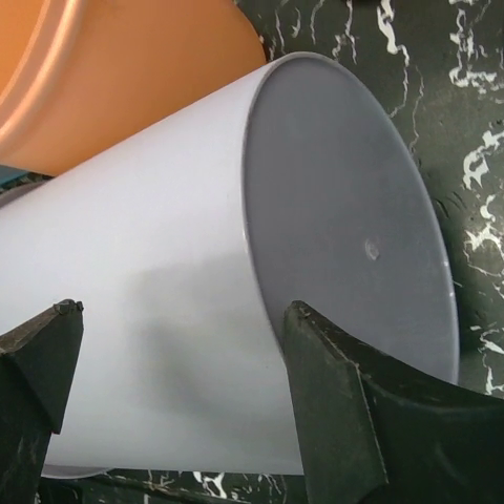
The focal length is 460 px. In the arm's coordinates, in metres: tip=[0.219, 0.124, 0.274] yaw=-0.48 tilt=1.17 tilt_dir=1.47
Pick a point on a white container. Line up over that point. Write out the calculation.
White container: at (252, 209)
Where the gripper would land: (212, 311)
Gap right in the image: about 0.016 m
Gap up in the image: about 0.036 m
Image right, in the arm's axes = (cos(yaw), sin(yaw)) = (cos(-0.48), sin(-0.48)) = (0.887, -0.462)
Image up, in the arm's axes = (-sin(yaw), cos(yaw)) = (0.462, 0.887)
Move = gap right * image right + gap up * image up = 0.016 * (0.887, -0.462) + 0.036 * (0.462, 0.887) = (0.031, 0.025) m
Target = tip + move = (0.219, 0.124) + (0.031, 0.025) = (0.250, 0.149) m
Distance to move = sqrt(0.031^2 + 0.025^2) = 0.040 m
Already lined up (within 0.02 m)? 0.040 >= 0.02, so no
